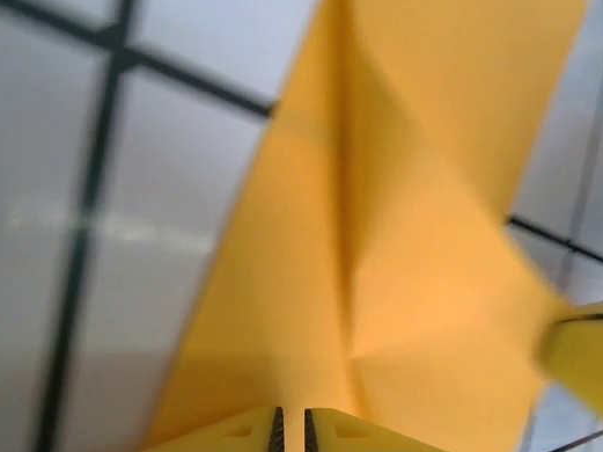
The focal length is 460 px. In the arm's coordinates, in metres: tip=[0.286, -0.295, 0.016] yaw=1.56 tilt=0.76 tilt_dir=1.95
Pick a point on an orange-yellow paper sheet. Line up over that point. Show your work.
Orange-yellow paper sheet: pixel (368, 293)
Where the gripper would land: (275, 415)
Gap right in the image ≈ 0.027 m
Gap up in the image ≈ 0.023 m
Image right, in the arm's axes = (cos(yaw), sin(yaw)) = (cos(1.56), sin(1.56)) = (0.011, 1.000)
Image up, in the arm's axes = (-sin(yaw), cos(yaw)) = (-1.000, 0.011)
Move = gap right · image right + gap up · image up = 0.027 · (0.011, 1.000) + 0.023 · (-1.000, 0.011) = (-0.023, 0.027) m
Target = tip + move = (0.286, -0.295) + (-0.023, 0.027) = (0.263, -0.268) m
Length of the move = √((-0.023)² + 0.027²) = 0.035 m
Already lined up (within 0.02 m)? 0.035 ≥ 0.02, so no
